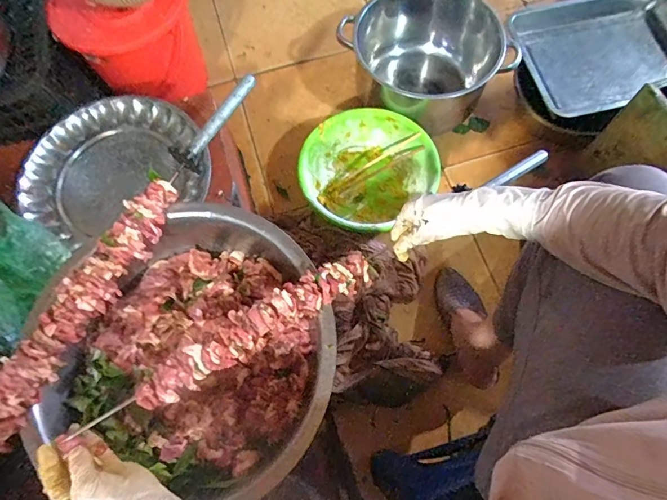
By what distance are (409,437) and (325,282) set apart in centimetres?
41.2

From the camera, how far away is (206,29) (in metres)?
1.094

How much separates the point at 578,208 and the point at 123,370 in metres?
0.613

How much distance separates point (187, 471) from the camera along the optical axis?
1.811 feet

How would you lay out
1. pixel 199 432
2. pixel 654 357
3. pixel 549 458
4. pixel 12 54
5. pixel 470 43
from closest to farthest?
pixel 549 458, pixel 654 357, pixel 199 432, pixel 12 54, pixel 470 43

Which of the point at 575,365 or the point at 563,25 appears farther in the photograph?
the point at 563,25

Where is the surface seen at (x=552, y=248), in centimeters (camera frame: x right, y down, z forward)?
(24.3, -0.2, 47.4)

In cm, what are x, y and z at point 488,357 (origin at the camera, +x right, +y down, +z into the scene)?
(25.9, 17.9, 71.4)

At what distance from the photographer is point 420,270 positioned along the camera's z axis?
0.890 metres

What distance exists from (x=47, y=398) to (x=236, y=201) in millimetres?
407

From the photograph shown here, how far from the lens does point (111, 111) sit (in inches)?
31.21

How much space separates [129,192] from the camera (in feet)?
2.541

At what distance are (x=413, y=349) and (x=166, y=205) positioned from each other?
50.8 centimetres

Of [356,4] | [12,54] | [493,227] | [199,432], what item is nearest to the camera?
[493,227]

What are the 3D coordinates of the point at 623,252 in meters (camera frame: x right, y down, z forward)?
(0.280, 0.002, 0.413)

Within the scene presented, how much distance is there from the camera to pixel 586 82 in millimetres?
914

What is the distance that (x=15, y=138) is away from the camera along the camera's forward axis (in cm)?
79.7

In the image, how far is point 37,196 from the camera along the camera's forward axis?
29.01 inches

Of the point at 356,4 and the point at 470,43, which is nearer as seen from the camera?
the point at 470,43

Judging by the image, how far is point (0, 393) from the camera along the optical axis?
512 millimetres

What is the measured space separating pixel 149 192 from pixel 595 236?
1.801ft

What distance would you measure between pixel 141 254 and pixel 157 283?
84 mm
